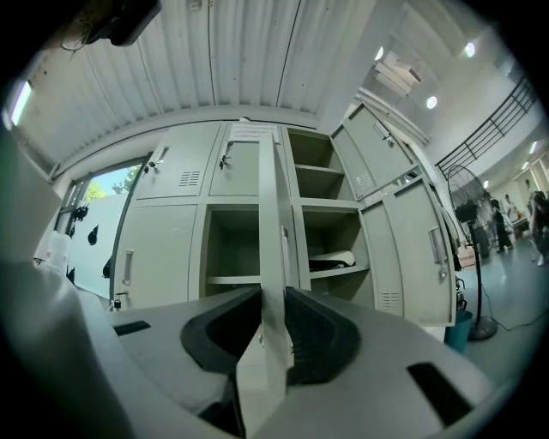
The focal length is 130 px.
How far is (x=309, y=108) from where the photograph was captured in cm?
129.1

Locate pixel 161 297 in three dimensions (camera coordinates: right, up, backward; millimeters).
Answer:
(-298, -202, -251)

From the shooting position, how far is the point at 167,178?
377mm

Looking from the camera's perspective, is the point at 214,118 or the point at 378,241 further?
the point at 214,118

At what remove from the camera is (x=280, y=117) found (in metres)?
1.258

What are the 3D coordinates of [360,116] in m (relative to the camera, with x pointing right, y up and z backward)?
(0.400, 0.489, -0.433)

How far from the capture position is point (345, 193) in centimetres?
58.8

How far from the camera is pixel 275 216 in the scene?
0.122m

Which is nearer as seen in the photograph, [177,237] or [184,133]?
[177,237]

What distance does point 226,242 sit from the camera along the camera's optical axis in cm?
66.6

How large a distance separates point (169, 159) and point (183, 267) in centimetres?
43.2

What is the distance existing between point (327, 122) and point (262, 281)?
1780 mm

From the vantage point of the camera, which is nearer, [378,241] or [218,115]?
[378,241]

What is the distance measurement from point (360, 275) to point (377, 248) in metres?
0.168

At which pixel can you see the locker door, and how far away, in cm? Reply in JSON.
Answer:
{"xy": [270, 196], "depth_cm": 12.6}

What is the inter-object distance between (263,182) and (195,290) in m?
0.321

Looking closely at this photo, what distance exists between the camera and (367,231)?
418 mm

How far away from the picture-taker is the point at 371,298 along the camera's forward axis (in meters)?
0.391
